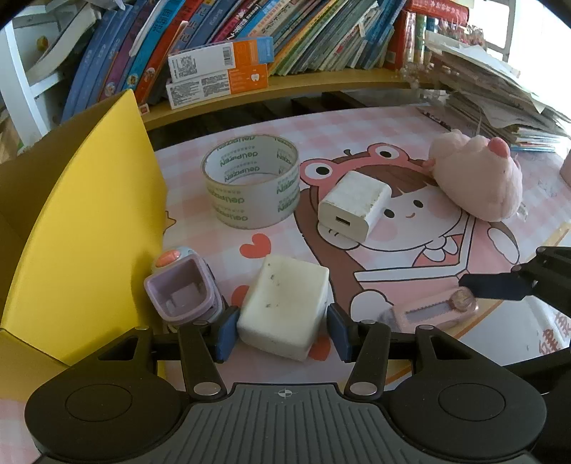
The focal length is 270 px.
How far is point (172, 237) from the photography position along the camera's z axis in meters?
0.215

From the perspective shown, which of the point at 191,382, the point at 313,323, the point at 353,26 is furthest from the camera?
the point at 353,26

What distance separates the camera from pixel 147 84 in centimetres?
31.0

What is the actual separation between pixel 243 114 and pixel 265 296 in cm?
43.6

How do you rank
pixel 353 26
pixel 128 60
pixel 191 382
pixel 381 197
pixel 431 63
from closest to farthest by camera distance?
pixel 191 382, pixel 381 197, pixel 128 60, pixel 353 26, pixel 431 63

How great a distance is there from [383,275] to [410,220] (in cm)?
6.7

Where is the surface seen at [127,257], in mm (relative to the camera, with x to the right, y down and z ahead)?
(-94, 7, 138)

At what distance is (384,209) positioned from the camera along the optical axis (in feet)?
0.733

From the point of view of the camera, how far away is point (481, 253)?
0.618 feet

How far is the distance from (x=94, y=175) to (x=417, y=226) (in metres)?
0.238

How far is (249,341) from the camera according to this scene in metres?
0.144

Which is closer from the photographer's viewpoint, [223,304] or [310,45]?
[223,304]

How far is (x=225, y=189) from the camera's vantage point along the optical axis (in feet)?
0.622

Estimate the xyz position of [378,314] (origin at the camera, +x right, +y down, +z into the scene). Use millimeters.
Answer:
(60, 45, 164)

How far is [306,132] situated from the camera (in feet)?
1.041

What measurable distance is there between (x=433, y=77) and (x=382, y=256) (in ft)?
1.454

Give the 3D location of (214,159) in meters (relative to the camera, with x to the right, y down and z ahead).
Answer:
(-0.065, -0.077, 0.223)

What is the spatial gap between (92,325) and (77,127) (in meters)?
0.199

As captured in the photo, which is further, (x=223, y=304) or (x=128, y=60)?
(x=128, y=60)

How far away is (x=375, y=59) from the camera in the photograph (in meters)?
0.401

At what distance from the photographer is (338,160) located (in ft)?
0.904

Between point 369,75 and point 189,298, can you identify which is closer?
point 189,298

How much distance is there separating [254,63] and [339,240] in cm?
28.2
